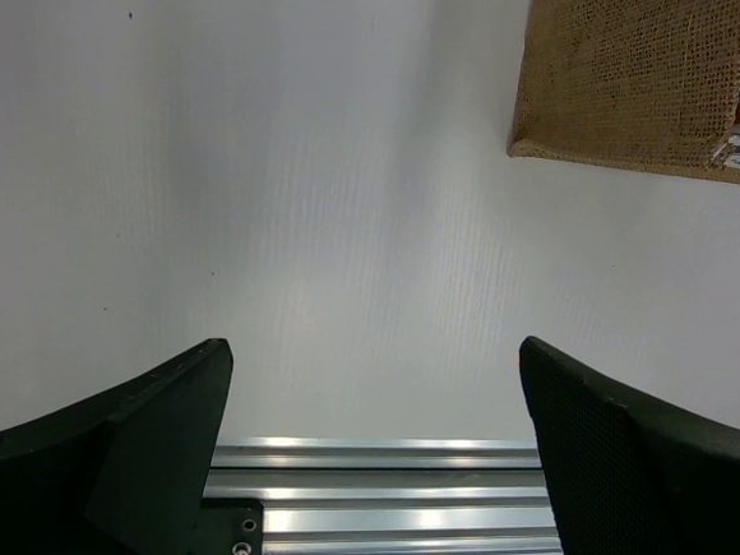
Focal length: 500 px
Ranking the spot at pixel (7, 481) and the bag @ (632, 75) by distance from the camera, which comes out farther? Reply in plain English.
Of the spot at pixel (7, 481) and the bag @ (632, 75), the more distant from the viewpoint is the bag @ (632, 75).
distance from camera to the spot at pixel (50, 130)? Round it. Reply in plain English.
The range from the camera to the spot at pixel (50, 130) is 0.28 meters.
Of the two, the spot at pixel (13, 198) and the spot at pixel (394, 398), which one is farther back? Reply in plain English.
As for the spot at pixel (13, 198) and the spot at pixel (394, 398), the farther away is the spot at pixel (394, 398).
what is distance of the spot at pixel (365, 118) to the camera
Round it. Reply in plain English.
Measured from the camera, the spot at pixel (365, 118) is 0.30 meters away.
